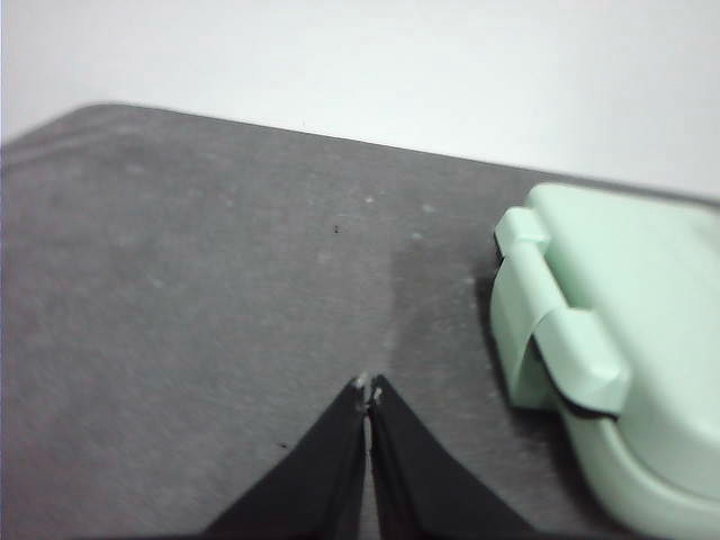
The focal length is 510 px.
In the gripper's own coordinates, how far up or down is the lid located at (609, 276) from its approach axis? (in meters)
0.029 meters down
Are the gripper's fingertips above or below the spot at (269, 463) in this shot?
above
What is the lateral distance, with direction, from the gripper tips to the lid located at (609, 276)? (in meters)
0.130 meters to the right
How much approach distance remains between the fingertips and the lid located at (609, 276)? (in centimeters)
about 15.5 centimeters
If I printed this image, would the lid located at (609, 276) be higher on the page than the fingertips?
yes
